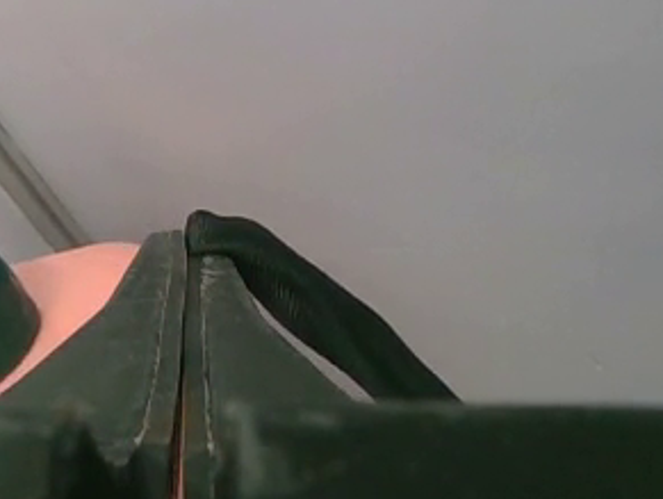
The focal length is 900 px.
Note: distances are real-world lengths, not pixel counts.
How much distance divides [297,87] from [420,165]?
7.4 centimetres

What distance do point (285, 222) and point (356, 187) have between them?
9.2 centimetres

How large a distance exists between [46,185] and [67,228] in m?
0.049

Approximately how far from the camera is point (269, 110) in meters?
0.480

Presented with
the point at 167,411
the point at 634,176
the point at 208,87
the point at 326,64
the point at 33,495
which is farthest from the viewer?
the point at 208,87

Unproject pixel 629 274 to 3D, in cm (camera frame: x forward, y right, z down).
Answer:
(40.1, 12.4, 0.9)

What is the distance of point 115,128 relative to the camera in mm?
628

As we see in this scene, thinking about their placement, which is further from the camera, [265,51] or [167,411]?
[265,51]

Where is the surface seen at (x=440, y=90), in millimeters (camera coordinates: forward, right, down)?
(388, 46, -69)

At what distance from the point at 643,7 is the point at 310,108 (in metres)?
0.186

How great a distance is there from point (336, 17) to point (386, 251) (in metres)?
0.156

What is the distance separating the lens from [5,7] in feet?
1.960

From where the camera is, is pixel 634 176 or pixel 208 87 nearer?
pixel 634 176

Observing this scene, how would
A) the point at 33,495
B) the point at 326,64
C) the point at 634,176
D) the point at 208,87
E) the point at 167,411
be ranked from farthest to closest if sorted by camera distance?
1. the point at 208,87
2. the point at 326,64
3. the point at 634,176
4. the point at 167,411
5. the point at 33,495

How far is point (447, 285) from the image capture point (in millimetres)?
492

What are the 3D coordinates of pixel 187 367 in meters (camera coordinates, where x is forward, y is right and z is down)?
(0.090, -0.015, 0.012)

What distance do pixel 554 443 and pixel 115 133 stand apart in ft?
2.063

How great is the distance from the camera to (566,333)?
1.497ft

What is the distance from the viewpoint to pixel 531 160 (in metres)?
0.385

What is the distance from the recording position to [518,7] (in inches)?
13.16

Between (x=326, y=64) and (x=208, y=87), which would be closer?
(x=326, y=64)

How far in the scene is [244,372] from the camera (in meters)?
0.090

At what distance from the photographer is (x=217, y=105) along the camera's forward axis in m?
0.514
